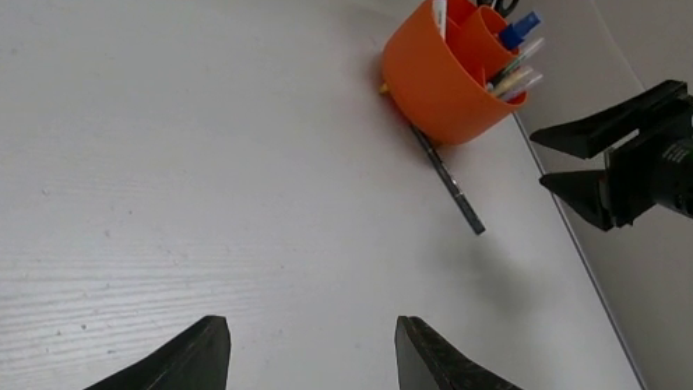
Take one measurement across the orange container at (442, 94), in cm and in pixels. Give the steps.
Physical span: about 13.5 cm
Opposite edges: (416, 11), (491, 124)
Span in pixels = sqrt((491 - 416)^2 + (124 - 11)^2) = 136 px
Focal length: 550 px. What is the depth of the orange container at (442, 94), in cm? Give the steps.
Distance from the camera = focal length * physical span / span in pixels = 550 * 13.5 / 136 = 54.6 cm
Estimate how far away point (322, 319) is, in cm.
40.1
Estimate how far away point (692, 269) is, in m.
0.688
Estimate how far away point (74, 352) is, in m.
0.287
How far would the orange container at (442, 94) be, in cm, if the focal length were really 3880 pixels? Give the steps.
Distance from the camera = focal length * physical span / span in pixels = 3880 * 13.5 / 136 = 385.1 cm
